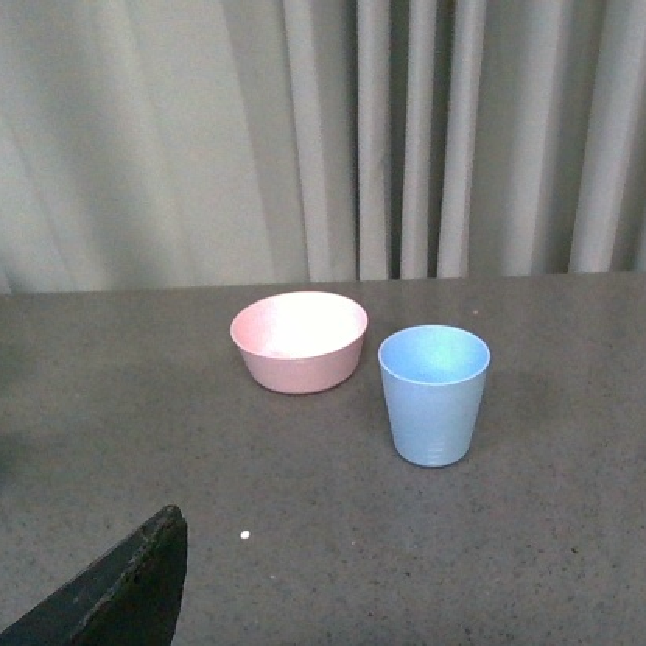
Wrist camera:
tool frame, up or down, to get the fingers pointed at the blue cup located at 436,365 down
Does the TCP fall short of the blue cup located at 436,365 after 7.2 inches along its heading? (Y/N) Y
